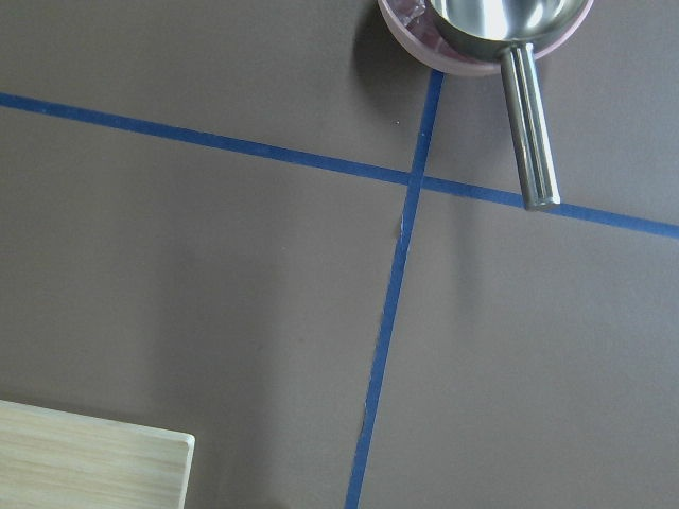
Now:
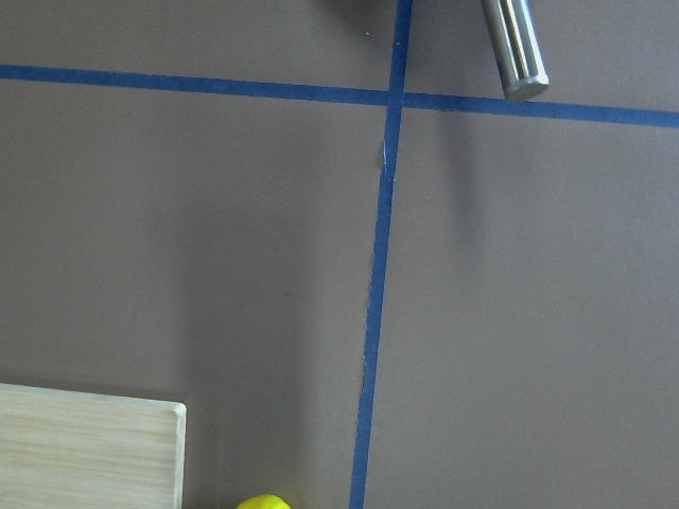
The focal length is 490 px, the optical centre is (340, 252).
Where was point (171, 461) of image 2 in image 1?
[177, 490]
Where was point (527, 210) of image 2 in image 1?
[518, 288]
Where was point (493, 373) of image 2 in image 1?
[477, 428]
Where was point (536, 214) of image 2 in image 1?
[525, 292]
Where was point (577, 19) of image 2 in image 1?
[572, 133]
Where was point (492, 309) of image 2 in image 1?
[481, 371]
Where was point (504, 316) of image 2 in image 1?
[491, 378]
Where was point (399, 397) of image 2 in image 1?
[393, 443]
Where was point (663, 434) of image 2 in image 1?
[615, 491]
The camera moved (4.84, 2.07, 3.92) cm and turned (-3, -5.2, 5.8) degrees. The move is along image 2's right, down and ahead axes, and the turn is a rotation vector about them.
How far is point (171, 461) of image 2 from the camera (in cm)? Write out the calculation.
Match in image 1: (177, 490)
Lens distortion: small
Without the rotation = (177, 490) rotated by (3, 5.2, -5.8) degrees = (250, 466)
Parallax in x = 250 - 171 = 79 px
Pixels from centre = 250 - 340 = -90 px
Depth = (focal length * move right - pixels from centre * move ahead) / parallax = (490 * 4.84 - (-90) * 3.92) / 79 = (2371.6 - (-352.8)) / 79 = 2724.4 / 79 = 34.5 cm
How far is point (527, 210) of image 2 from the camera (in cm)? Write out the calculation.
Match in image 1: (518, 288)
Lens distortion: small
Without the rotation = (518, 288) rotated by (3, 5.2, -5.8) degrees = (571, 242)
Parallax in x = 571 - 527 = 44 px
Pixels from centre = 571 - 340 = 231 px
Depth = (focal length * move right - pixels from centre * move ahead) / parallax = (490 * 4.84 - 231 * 3.92) / 44 = (2371.6 - 905.52) / 44 = 1466.08 / 44 = 33.3 cm
